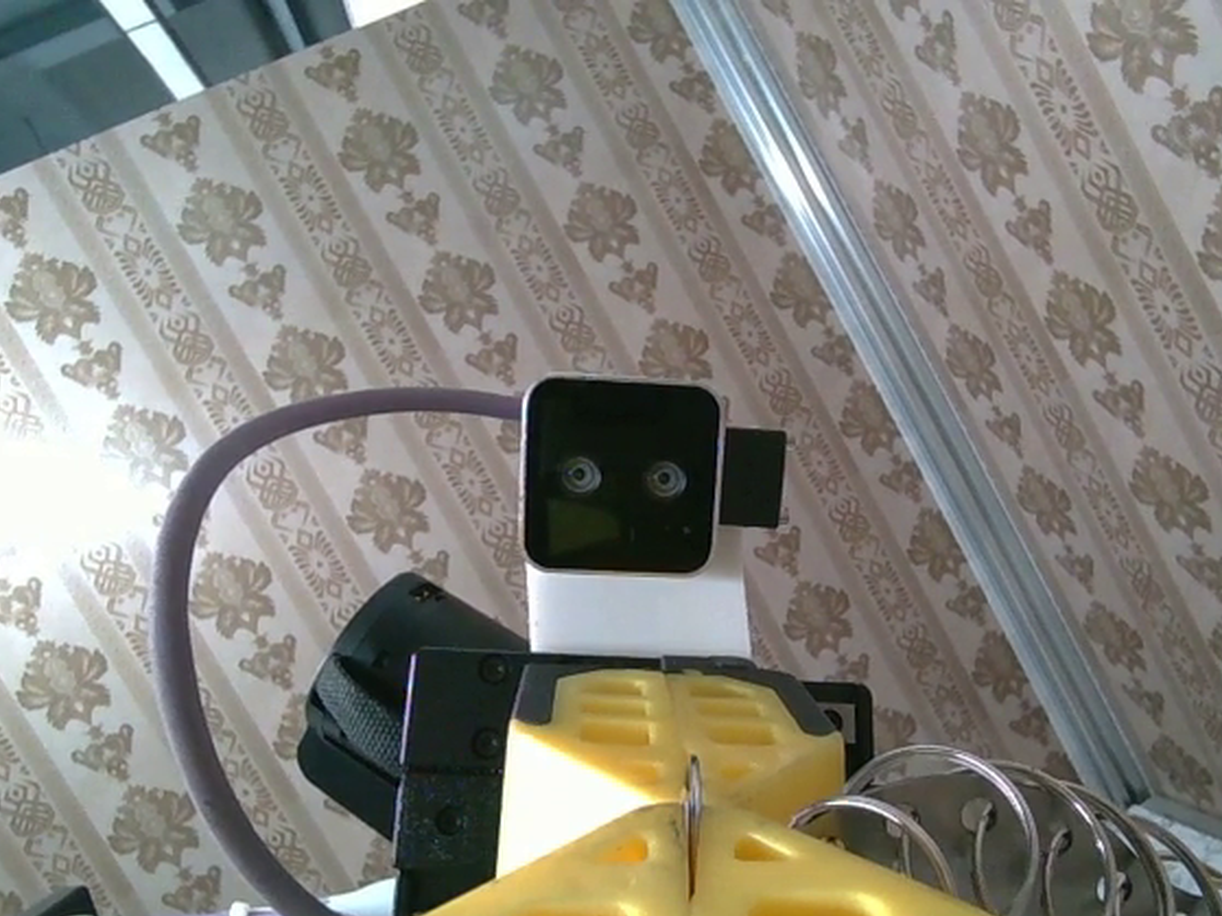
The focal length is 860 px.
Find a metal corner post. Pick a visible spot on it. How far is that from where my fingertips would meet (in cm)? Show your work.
Where the fingertips would meet: at (690, 849), depth ~ 9.3 cm
Metal corner post: at (1054, 656), depth ~ 80.7 cm
Forward = object depth - fingertip depth = 80.7 - 9.3 = 71.4 cm
Right of the fingertips ~ 35.5 cm
Down from the fingertips ~ 9.1 cm
Total distance = sqrt(forward**2 + right**2 + down**2) = sqrt(71.4**2 + 35.5**2 + 9.1**2) = 80.3 cm
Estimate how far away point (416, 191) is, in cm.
72.7
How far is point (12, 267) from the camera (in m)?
0.659
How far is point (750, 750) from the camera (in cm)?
12.1
